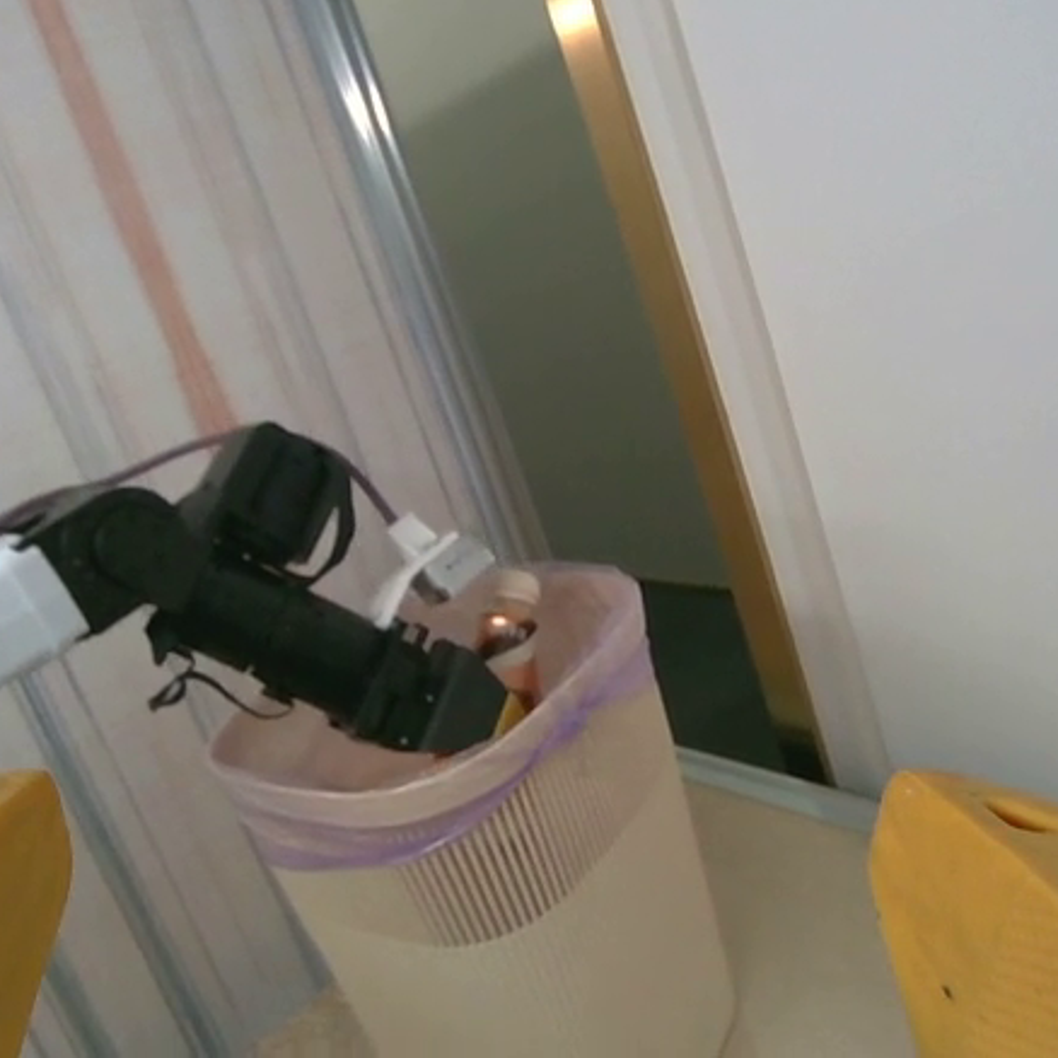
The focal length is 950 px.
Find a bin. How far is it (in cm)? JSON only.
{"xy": [501, 899], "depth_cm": 49.0}
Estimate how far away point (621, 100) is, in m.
0.773
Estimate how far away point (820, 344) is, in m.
0.728
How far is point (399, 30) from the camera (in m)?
3.044
